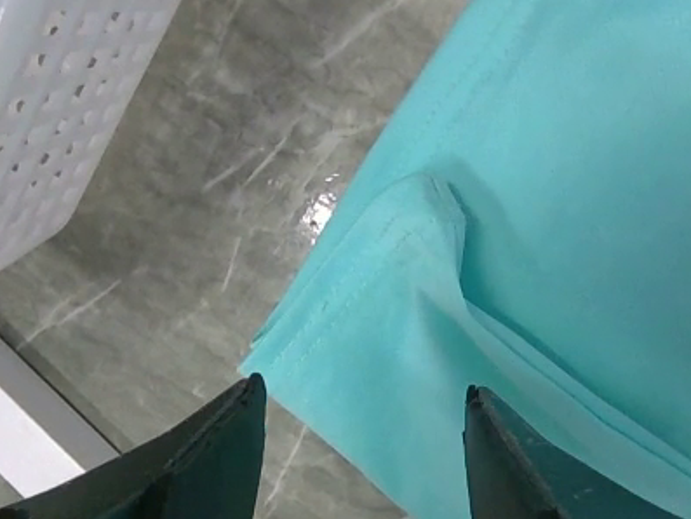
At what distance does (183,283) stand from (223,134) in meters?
0.053

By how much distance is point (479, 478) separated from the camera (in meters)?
0.124

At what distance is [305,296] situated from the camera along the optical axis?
0.216m

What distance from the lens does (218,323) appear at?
240mm

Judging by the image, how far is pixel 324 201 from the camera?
219 millimetres

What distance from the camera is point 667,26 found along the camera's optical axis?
17.7 cm

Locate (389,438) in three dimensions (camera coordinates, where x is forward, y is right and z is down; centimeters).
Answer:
(21.5, 1.4, 5.7)

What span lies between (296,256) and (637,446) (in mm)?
122

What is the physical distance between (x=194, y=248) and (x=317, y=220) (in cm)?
4.7

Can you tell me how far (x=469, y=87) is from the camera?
7.78 inches

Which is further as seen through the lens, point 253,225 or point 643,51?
point 253,225

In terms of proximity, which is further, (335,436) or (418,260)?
(335,436)

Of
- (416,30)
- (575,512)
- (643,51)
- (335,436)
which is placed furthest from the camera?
(335,436)

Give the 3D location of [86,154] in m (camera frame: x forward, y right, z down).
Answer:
(0.219, -0.080, -0.032)

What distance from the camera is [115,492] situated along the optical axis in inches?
3.34

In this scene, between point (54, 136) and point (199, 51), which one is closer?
point (54, 136)

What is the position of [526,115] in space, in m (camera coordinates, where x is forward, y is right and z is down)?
(0.193, 0.051, -0.040)

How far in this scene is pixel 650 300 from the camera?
0.619 feet

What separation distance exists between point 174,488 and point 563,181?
14.4 centimetres

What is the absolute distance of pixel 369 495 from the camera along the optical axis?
9.08 inches

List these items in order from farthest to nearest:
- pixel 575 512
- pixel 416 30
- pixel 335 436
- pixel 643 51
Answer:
pixel 335 436, pixel 416 30, pixel 643 51, pixel 575 512

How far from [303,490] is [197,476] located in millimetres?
151

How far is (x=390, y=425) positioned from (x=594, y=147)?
104mm
